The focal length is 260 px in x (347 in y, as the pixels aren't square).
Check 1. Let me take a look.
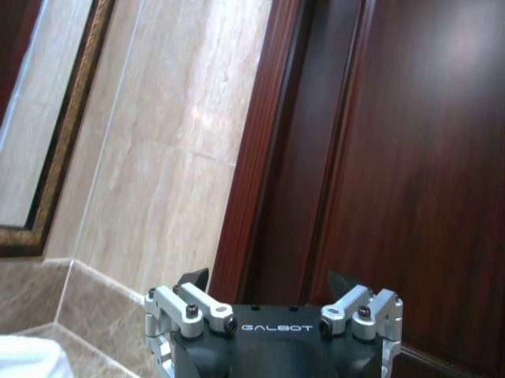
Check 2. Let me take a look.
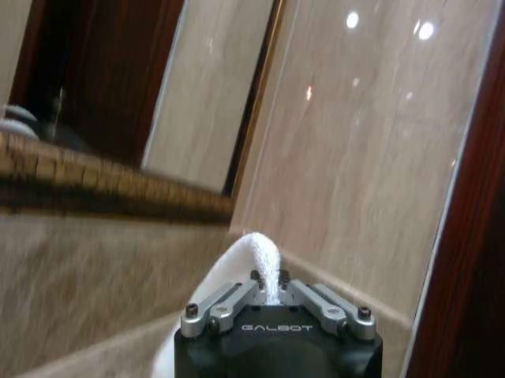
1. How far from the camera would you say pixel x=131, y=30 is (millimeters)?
Approximately 907 millimeters.
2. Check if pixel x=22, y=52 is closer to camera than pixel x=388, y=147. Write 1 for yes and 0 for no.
0
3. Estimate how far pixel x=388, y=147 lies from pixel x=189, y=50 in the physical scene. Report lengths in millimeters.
Approximately 574 millimeters.
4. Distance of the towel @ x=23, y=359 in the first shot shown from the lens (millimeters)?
Approximately 358 millimeters.
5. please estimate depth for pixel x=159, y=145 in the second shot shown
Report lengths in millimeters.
Approximately 746 millimeters.
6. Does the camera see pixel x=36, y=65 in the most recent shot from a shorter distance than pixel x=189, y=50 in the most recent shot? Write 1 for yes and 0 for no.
0
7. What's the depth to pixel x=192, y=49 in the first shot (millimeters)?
Approximately 691 millimeters.
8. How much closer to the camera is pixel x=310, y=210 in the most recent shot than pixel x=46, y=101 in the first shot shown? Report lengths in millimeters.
196 millimeters.
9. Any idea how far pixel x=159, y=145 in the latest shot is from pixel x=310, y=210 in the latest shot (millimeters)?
Approximately 459 millimeters.
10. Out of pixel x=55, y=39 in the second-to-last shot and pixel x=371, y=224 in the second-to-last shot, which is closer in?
Pixel x=371, y=224 in the second-to-last shot.
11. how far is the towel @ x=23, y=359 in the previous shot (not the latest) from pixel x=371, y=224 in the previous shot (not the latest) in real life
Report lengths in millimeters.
Approximately 665 millimeters.
